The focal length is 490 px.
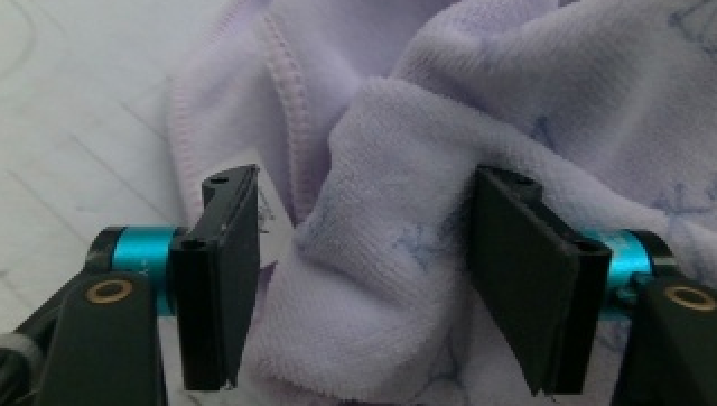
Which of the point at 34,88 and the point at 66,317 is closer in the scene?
the point at 66,317

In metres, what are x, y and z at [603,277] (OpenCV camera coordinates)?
(0.035, 0.010, 0.073)

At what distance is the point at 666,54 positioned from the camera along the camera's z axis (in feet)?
0.305

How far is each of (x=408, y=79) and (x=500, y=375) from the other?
0.063 metres

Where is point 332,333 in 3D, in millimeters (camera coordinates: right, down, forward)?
(-5, 25, 95)

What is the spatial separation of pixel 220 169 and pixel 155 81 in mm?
53

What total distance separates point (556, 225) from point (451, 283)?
28mm

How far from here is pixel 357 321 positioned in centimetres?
9.6

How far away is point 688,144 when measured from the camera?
0.318ft

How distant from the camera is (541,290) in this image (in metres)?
0.080

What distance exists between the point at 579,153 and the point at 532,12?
0.102ft

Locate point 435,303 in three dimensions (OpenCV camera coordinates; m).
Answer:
(0.015, 0.020, 0.099)

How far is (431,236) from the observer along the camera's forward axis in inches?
3.93

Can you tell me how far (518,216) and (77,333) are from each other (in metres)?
0.069

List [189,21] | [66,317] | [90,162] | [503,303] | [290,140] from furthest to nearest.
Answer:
[189,21]
[90,162]
[290,140]
[503,303]
[66,317]

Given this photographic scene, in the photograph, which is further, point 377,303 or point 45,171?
point 45,171

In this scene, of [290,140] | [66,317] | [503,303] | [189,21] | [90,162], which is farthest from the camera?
[189,21]

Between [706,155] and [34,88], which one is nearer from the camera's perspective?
[706,155]

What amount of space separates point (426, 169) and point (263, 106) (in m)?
0.059

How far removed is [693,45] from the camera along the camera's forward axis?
0.303 ft

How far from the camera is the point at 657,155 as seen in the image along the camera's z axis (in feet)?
0.323

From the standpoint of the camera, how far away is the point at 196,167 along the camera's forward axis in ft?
0.435

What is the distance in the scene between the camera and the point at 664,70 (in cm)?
9.4
